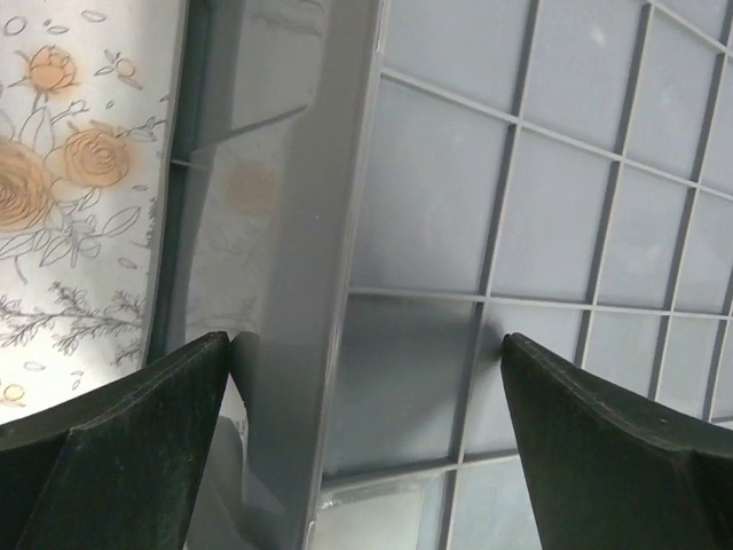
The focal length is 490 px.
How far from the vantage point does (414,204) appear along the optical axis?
0.121 metres

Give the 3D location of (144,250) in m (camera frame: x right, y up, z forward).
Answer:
(-0.110, 0.012, 0.246)

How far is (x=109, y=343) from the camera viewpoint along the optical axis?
24.4 cm

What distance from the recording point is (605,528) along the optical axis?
0.275 feet

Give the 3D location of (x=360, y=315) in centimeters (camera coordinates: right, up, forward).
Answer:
(-0.1, -1.0, 11.7)

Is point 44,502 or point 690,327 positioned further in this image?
point 690,327

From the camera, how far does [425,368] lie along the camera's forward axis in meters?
0.128

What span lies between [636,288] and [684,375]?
5.6cm

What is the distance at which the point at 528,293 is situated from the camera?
5.76 inches

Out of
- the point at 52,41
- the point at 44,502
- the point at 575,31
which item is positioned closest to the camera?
the point at 44,502

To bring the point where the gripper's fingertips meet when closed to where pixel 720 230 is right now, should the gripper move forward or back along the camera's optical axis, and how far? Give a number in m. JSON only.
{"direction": "forward", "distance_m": 0.046}

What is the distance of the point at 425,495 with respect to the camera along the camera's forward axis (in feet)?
0.440

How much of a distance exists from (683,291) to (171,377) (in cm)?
18.5

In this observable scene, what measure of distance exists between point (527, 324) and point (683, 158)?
0.299 feet

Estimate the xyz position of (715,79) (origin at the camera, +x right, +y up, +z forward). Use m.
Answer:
(0.127, 0.071, 0.176)

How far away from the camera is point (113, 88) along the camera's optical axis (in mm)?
229

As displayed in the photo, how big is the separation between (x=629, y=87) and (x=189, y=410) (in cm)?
16.0

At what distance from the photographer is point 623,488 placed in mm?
78

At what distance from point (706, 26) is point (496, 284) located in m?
0.129

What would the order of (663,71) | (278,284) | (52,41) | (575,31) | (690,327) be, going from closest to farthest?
(278,284)
(575,31)
(663,71)
(690,327)
(52,41)

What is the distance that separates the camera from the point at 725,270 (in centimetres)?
20.1

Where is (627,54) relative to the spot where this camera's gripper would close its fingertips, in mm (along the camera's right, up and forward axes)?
(81, 89, 2)

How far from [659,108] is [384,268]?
11.8 cm

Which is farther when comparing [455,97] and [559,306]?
[559,306]

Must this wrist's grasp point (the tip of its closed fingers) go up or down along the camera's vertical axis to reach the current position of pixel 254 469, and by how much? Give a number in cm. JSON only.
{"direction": "down", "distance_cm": 2.9}

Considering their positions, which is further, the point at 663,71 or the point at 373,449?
the point at 663,71

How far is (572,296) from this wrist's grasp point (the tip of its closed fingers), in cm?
6.8
